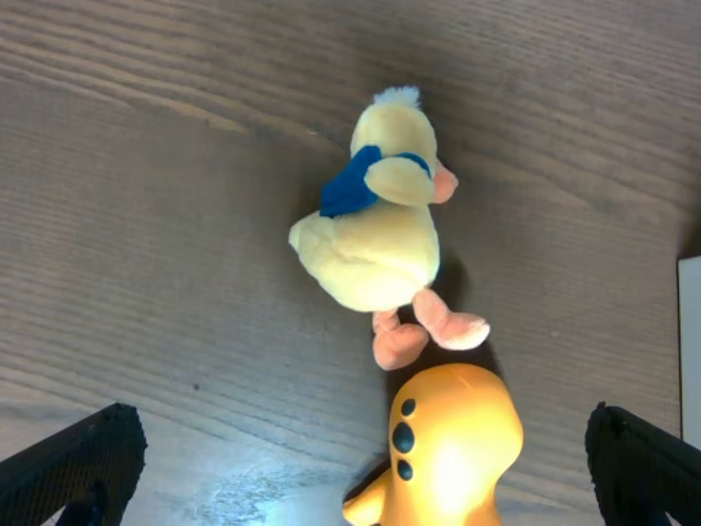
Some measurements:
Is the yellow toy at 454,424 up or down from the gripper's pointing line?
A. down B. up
A. down
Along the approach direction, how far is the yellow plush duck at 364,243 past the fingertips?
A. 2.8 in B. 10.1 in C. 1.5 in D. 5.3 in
D. 5.3 in
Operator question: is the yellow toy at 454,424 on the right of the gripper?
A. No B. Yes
B. Yes
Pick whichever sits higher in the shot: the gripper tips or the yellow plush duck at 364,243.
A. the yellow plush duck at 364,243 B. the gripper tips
A. the yellow plush duck at 364,243
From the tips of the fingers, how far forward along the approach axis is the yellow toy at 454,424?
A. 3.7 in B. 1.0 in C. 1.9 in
A. 3.7 in
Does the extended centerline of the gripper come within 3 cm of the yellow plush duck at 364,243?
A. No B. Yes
B. Yes
